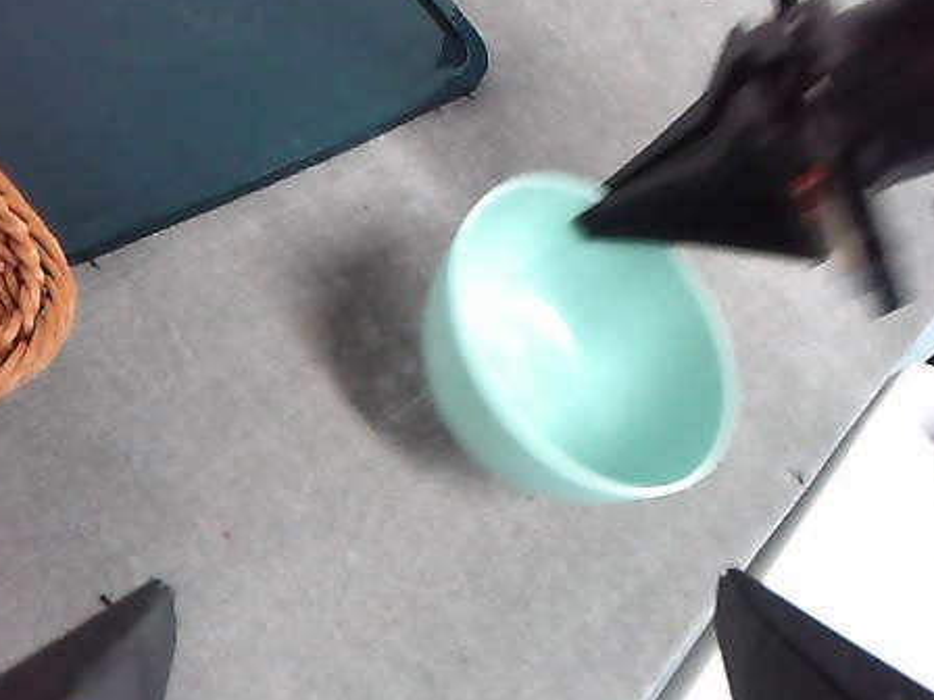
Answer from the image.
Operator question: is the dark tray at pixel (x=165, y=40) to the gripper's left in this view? yes
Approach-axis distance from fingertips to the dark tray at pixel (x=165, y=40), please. To be level with the dark tray at pixel (x=165, y=40), the gripper must still advance 31.8 cm.
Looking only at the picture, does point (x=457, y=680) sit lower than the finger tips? Yes.
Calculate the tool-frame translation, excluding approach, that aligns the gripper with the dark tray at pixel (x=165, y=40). The in-plane displacement from the gripper axis to the dark tray at pixel (x=165, y=40) amounts to 12.0 cm to the left and 6.3 cm up.
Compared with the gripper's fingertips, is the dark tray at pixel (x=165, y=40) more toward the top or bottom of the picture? The dark tray at pixel (x=165, y=40) is nearer the top of the picture than the gripper's fingertips.
